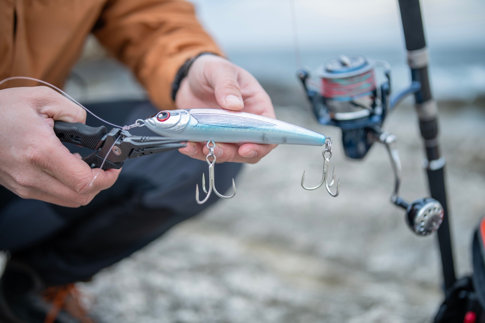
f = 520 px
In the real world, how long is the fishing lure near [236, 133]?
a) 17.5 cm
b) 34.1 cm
a)
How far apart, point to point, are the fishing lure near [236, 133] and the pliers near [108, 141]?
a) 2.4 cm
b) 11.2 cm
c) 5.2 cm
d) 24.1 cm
b)
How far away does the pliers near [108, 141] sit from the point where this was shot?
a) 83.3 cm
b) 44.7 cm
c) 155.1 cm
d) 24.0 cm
b)
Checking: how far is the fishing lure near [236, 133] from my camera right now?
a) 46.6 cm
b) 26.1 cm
a)
